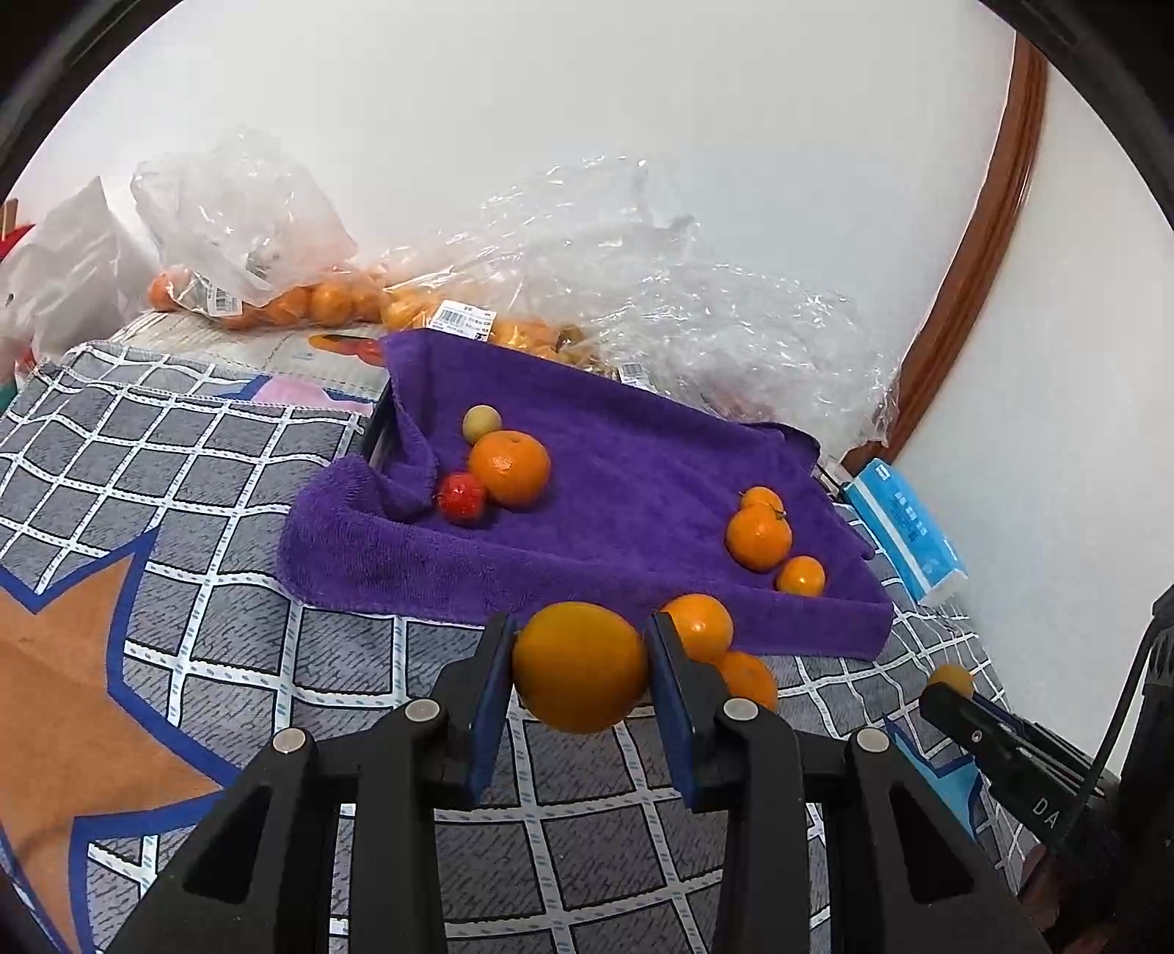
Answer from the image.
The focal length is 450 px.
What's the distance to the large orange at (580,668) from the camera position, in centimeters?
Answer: I'd estimate 9.8 centimeters.
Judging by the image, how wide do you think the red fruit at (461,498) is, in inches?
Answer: Maybe 0.9 inches.
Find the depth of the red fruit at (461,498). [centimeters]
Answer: The depth is 19.5 centimeters.
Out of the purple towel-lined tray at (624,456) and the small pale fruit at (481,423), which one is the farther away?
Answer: That would be the purple towel-lined tray.
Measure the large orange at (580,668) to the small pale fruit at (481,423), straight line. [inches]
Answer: About 7.1 inches apart.
